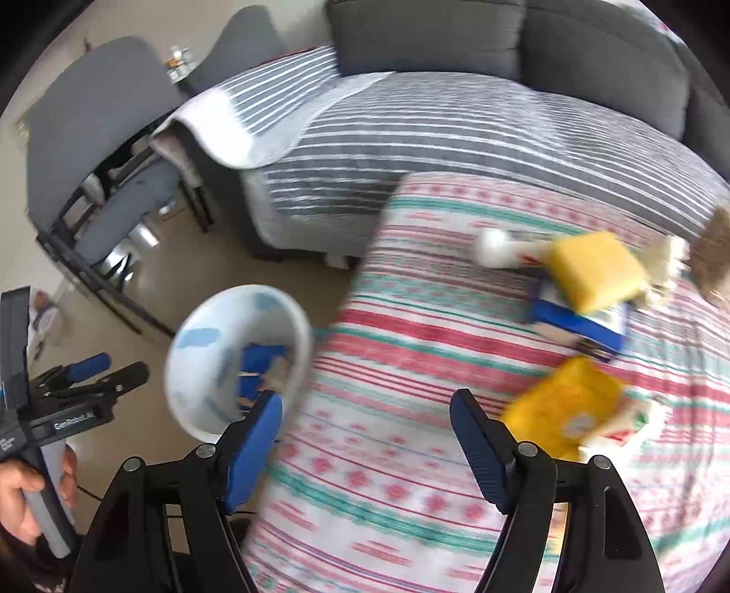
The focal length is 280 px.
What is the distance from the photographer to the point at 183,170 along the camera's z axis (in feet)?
1.627

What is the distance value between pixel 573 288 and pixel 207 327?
0.396m

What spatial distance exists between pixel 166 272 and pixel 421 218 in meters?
1.115

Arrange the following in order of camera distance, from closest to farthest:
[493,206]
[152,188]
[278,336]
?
[493,206]
[278,336]
[152,188]

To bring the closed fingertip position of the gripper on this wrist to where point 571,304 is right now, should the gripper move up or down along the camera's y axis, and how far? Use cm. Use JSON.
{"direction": "up", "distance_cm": 4.9}

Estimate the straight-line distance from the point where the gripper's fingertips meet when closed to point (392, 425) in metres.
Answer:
0.076

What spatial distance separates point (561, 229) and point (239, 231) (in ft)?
2.475

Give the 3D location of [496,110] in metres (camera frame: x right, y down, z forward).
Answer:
(0.206, -0.335, 0.321)

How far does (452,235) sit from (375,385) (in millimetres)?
172

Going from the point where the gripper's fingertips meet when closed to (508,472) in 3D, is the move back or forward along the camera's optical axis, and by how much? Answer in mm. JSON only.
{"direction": "back", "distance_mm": 65}

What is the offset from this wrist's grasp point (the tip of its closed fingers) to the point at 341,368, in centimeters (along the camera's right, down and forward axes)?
(-2.1, 0.2, 9.5)

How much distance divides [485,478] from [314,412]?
0.158m

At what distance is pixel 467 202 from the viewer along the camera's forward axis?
28.6cm

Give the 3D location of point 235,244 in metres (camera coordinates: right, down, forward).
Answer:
(-0.474, -0.272, 0.910)

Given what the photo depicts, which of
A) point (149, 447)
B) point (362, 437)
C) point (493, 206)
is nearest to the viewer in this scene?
point (362, 437)

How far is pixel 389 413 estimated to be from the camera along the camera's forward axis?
197mm

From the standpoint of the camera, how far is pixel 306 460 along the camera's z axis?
0.189m

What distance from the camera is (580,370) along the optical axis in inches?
6.51

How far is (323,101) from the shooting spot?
458 mm

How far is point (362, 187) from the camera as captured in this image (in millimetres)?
414

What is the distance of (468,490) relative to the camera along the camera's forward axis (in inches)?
6.18

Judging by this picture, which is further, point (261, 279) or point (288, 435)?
point (261, 279)

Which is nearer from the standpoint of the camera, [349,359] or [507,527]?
[507,527]

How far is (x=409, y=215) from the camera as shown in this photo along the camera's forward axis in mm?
299

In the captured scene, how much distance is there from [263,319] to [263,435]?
0.288 meters

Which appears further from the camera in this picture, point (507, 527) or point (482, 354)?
point (482, 354)

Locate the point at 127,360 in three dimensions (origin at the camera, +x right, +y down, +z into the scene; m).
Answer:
(-0.870, 0.144, 0.742)
